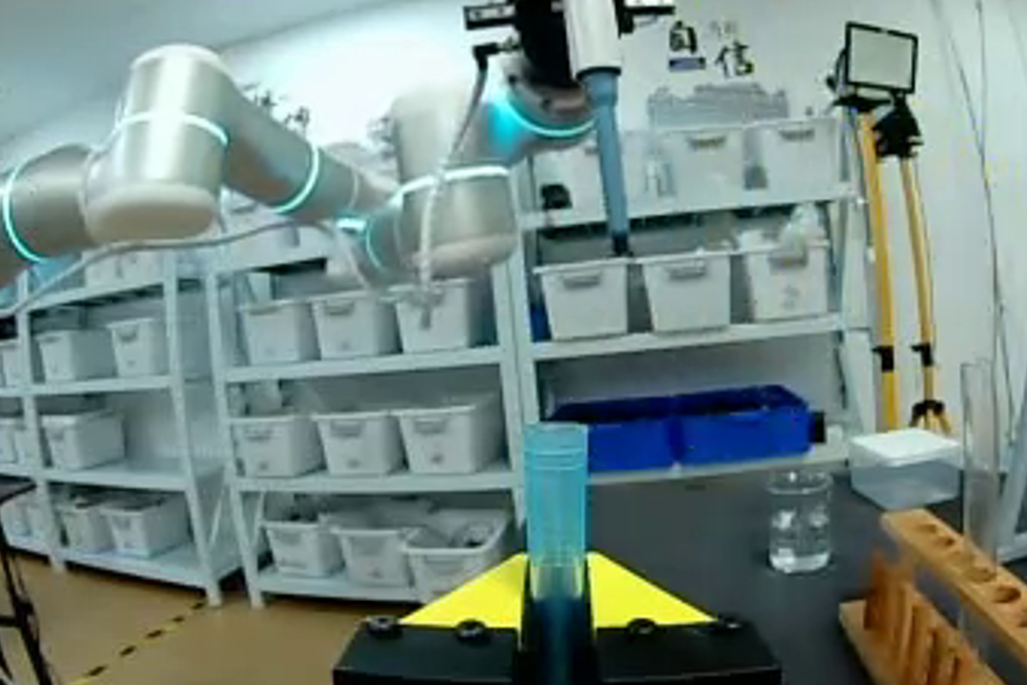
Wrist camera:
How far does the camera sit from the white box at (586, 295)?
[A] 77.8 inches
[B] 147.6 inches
A
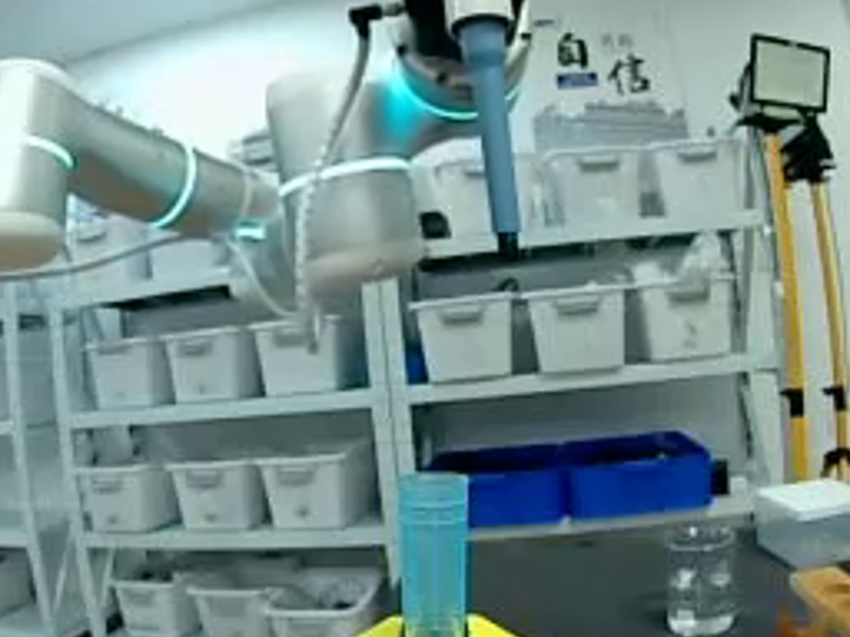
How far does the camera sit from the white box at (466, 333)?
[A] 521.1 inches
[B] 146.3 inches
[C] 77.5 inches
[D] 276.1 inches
C
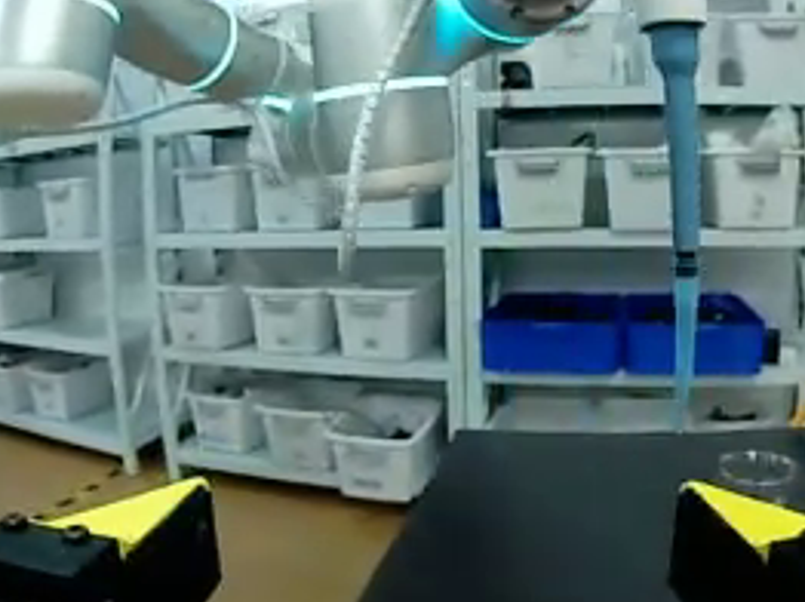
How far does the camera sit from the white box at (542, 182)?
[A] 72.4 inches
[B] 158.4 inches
A
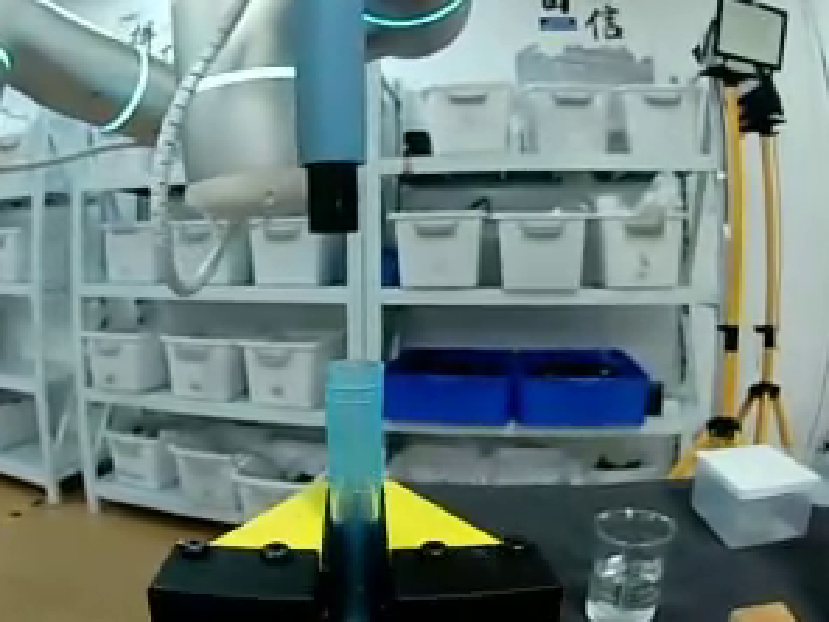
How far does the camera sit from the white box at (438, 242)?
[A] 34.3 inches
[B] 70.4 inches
B
